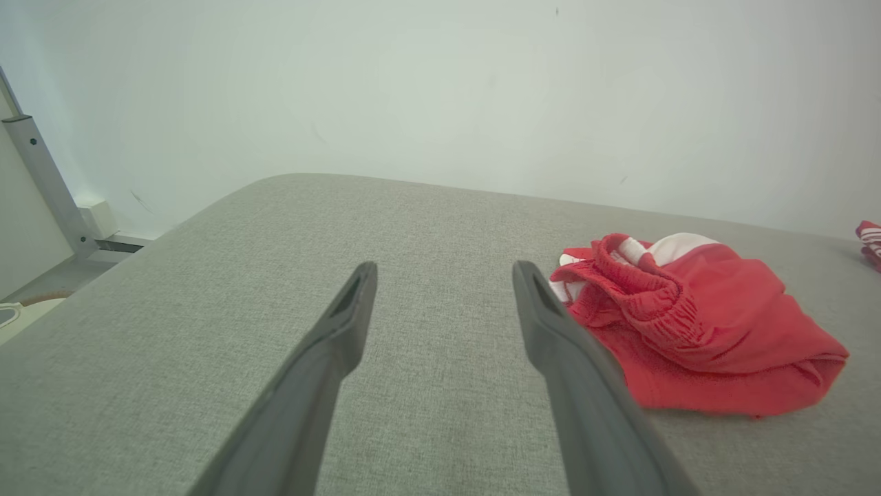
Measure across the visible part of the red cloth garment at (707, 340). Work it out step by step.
Real size ≈ 14.7 cm
Edges: (609, 235), (777, 414)
Size in the image = √((777 − 609)² + (414 − 235)²) = 245 px
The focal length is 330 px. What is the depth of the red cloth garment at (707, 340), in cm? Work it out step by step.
Depth = focal length × real size ÷ size in the image = 330 × 14.7 ÷ 245 = 19.8 cm
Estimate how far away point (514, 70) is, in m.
0.549
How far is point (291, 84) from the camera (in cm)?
58.8
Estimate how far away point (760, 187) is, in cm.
59.2
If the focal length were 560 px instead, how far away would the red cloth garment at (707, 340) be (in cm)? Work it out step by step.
Depth = focal length × real size ÷ size in the image = 560 × 14.7 ÷ 245 = 33.6 cm
